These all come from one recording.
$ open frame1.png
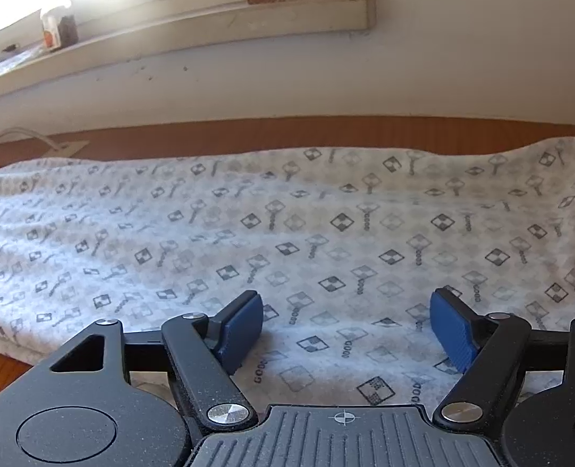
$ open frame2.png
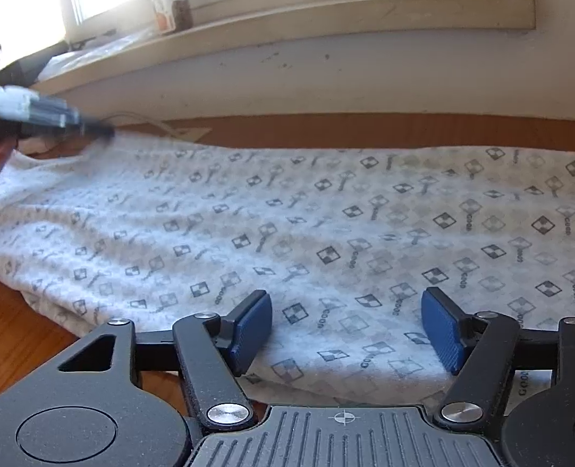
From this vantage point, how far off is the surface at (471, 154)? 0.223 m
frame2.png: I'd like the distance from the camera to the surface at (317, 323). 0.159 m
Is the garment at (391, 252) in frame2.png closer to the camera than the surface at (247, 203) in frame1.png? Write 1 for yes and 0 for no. 1
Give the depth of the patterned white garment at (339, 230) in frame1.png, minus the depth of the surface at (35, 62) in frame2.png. -0.378 m
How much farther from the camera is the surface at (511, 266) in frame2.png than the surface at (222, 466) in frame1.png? 0.107 m
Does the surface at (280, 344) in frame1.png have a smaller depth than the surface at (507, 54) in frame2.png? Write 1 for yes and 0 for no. 1
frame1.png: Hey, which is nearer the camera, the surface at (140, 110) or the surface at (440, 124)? the surface at (440, 124)
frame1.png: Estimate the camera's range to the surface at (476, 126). 0.293 m
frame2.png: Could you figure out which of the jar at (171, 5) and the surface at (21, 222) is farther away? the jar at (171, 5)
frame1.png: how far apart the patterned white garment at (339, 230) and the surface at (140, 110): 0.315 m
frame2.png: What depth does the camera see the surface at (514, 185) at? 0.198 m
